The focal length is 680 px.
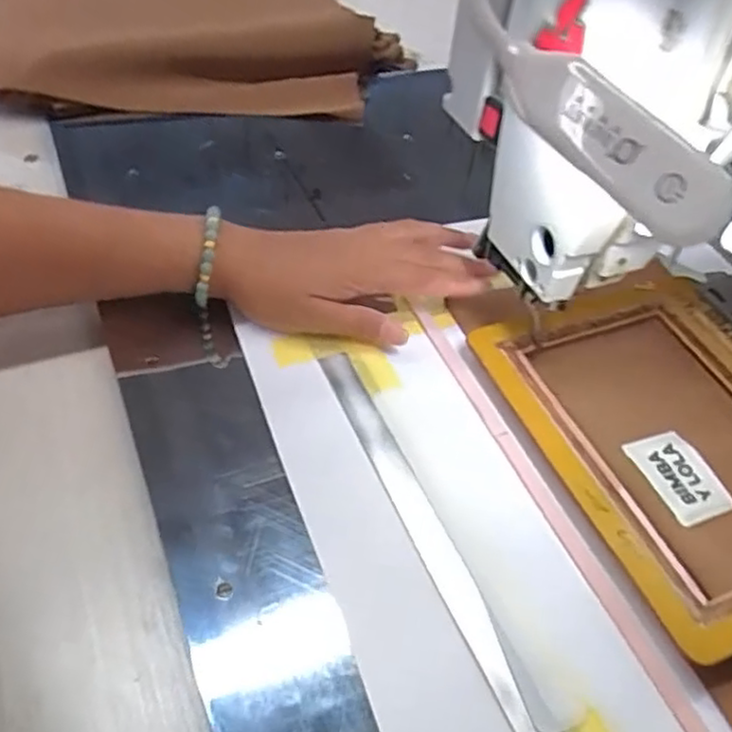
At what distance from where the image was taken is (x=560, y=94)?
0.853ft

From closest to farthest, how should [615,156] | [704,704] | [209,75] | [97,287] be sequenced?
[615,156] < [704,704] < [97,287] < [209,75]

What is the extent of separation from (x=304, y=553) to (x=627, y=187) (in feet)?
0.733

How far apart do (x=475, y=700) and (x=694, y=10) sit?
0.947 ft

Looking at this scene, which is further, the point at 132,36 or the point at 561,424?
the point at 132,36

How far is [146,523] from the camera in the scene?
0.358m

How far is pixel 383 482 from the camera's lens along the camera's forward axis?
14.71 inches

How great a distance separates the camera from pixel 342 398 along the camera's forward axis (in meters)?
0.417

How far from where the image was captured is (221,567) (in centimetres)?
33.1

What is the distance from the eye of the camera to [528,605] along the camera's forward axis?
12.80 inches

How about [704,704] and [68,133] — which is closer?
[704,704]

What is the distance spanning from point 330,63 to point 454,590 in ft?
1.769

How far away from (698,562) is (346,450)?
7.77 inches

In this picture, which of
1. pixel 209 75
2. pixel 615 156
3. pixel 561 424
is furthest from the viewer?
pixel 209 75

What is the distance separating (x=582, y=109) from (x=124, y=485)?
29.1 centimetres

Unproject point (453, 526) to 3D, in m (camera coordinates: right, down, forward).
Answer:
(0.047, 0.086, 0.355)

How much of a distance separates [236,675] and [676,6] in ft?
1.047

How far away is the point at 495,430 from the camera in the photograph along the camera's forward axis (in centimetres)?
40.0

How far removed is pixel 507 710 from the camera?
0.955 ft

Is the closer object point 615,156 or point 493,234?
point 615,156

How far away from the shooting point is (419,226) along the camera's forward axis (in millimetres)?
467

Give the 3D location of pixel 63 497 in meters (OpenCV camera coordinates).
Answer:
(-0.164, 0.073, 0.374)

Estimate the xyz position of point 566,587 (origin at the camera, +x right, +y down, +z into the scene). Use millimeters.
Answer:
(102, 112, 332)
